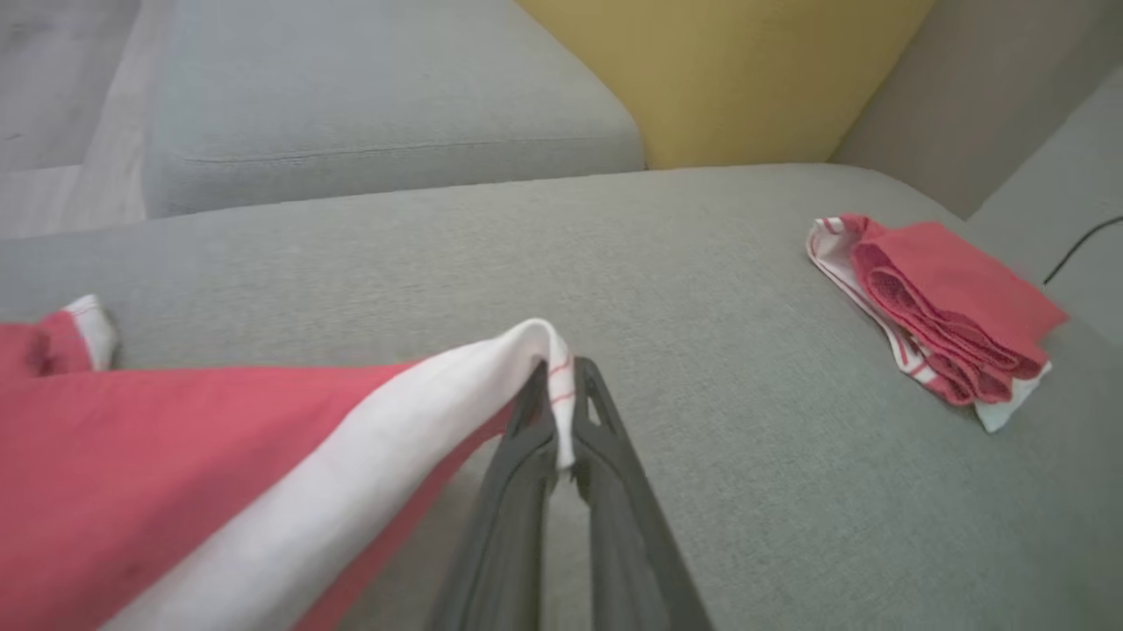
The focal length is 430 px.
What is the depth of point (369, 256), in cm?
25.9
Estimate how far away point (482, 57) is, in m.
0.52
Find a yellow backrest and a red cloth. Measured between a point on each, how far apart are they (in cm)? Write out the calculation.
Yellow backrest: pixel (742, 77), depth: about 49.9 cm
Red cloth: pixel (980, 316), depth: about 26.6 cm
Difference across the image: about 29.9 cm
Depth difference = 49.9 - 26.6 = 23.3 cm
Total distance = sqrt(difference across the image^2 + depth difference^2) = sqrt(29.9^2 + 23.3^2) = 37.9 cm
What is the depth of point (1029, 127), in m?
0.55
